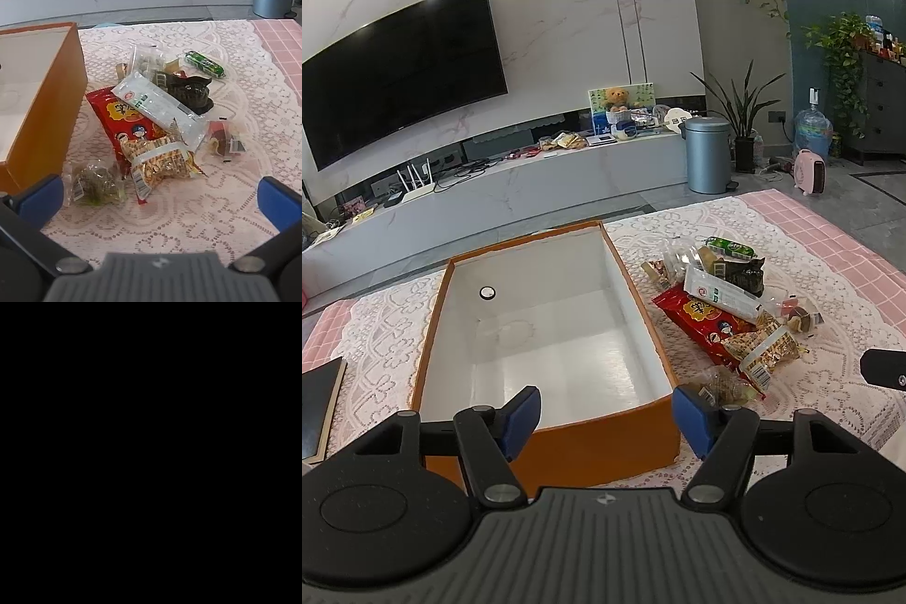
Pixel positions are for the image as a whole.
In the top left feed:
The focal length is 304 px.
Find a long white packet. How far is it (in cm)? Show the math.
Location: (158, 105)
Endpoints: (123, 80), (203, 139)
Size in the image = √((203 - 123)² + (139 - 80)²) = 99 px
Physical size ≈ 13.8 cm
Distance = focal length · physical size / size in the image = 304 · 13.8 / 99 = 42.4 cm
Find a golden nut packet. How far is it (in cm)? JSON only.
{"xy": [161, 161], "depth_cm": 32.6}
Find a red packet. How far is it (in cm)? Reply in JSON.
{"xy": [125, 117], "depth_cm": 39.8}
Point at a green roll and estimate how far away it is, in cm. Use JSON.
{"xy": [204, 64], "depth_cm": 52.8}
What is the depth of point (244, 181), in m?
0.36
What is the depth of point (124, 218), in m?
0.33
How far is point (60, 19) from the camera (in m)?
1.79
